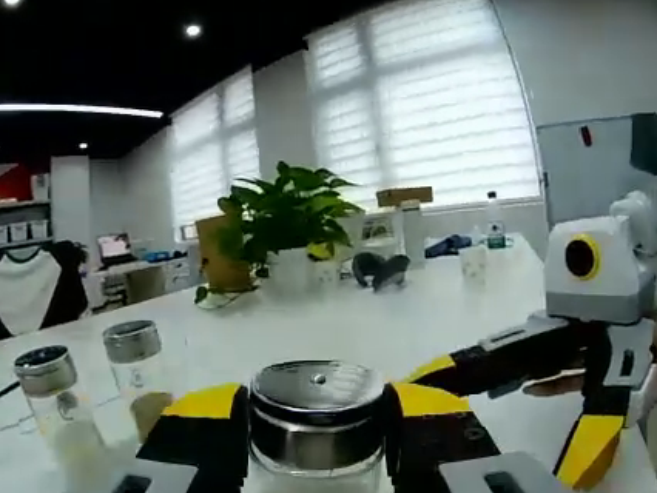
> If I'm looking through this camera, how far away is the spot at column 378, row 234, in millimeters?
Approx. 1784 mm.
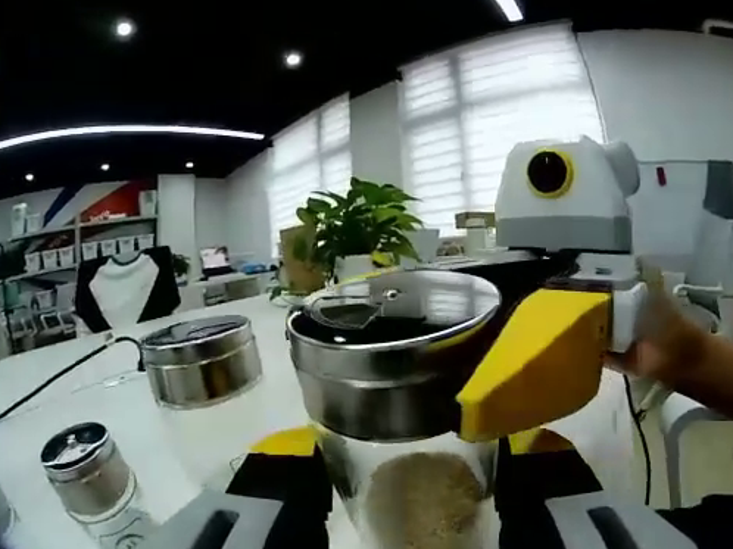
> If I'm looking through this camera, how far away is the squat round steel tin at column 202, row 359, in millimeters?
Approx. 98 mm.
